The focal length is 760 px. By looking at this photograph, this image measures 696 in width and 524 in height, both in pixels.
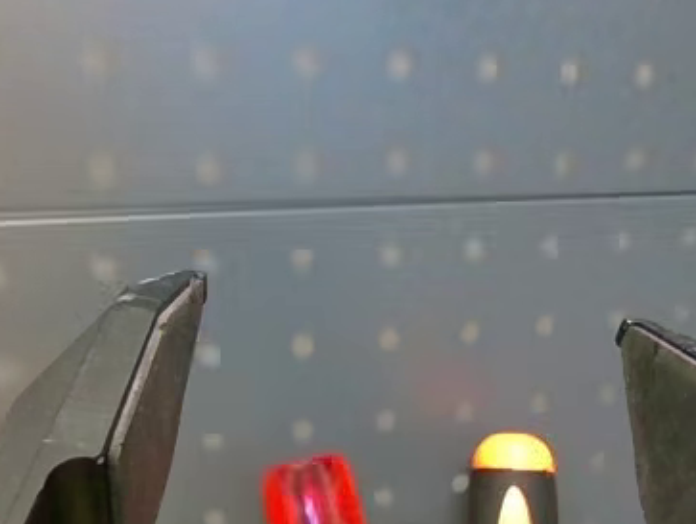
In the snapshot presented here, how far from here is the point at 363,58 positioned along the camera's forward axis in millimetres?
179

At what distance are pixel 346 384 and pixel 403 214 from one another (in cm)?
4.7

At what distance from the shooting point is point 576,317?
0.683 ft

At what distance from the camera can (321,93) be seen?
0.586ft

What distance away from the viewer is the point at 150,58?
0.168 meters

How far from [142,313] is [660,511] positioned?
0.255ft

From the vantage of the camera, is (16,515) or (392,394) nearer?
(16,515)

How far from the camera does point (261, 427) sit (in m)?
0.192

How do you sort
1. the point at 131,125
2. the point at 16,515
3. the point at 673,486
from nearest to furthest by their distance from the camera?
the point at 16,515 < the point at 673,486 < the point at 131,125

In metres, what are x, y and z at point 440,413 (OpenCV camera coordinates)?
(0.025, 0.042, 0.204)

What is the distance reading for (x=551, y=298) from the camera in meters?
0.205

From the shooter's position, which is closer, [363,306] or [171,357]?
[171,357]

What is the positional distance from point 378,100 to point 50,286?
8.8 centimetres

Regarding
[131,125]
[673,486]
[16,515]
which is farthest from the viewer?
[131,125]

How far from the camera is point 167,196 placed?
175mm

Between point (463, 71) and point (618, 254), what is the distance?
2.69 inches

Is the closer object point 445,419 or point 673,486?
point 673,486

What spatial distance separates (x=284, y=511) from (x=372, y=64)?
0.113 metres

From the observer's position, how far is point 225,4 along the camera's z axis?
0.170 m

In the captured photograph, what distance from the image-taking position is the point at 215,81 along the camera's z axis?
0.172 m

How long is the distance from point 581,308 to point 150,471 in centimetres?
14.4

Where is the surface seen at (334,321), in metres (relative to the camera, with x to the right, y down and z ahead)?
(-0.004, 0.015, 0.191)

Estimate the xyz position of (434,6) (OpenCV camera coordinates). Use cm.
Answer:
(2.0, -6.1, 18.1)
